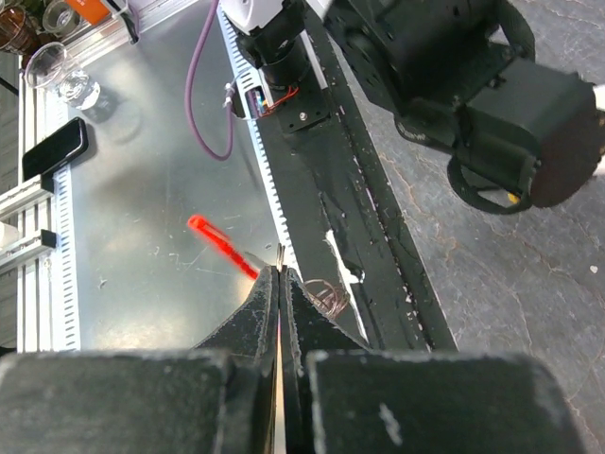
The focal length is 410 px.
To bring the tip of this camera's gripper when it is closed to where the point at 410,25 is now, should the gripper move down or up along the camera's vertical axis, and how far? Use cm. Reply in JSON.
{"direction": "up", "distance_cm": 12.2}

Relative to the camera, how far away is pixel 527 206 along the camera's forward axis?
0.738 ft

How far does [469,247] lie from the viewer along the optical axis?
1.499ft

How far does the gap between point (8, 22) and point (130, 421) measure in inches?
40.00

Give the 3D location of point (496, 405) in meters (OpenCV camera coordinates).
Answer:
(0.015, 0.014, 0.032)

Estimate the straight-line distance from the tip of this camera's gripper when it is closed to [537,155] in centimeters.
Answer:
14.3

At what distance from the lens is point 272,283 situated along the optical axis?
0.125m

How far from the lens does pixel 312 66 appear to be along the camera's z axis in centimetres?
59.5

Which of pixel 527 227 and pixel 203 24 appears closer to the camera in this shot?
pixel 527 227

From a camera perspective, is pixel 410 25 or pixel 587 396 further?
pixel 587 396

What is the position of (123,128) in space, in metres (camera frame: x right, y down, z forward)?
(-0.309, -0.170, 0.686)

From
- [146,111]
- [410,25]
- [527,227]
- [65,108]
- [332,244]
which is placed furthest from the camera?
[65,108]

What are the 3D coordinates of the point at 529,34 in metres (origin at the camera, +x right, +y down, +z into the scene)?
(0.127, -0.108, 0.232)

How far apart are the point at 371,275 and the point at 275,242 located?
130mm

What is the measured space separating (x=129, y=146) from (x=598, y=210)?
25.67 inches

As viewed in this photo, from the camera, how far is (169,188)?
0.612 m

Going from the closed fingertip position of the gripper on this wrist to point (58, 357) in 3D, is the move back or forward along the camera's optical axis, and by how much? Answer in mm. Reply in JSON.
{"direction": "back", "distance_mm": 116}

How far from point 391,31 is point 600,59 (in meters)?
0.400

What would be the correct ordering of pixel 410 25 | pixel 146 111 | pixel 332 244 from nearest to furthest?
pixel 410 25 → pixel 332 244 → pixel 146 111

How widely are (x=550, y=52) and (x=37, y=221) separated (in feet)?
2.650

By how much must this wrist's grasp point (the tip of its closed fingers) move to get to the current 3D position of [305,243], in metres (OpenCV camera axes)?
(0.012, 0.003, 0.366)

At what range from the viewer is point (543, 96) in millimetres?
199

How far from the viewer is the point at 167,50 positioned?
708mm

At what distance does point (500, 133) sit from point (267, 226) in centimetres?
36.0

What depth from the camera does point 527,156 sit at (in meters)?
0.207

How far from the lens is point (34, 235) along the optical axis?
637 mm

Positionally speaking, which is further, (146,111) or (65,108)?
(65,108)
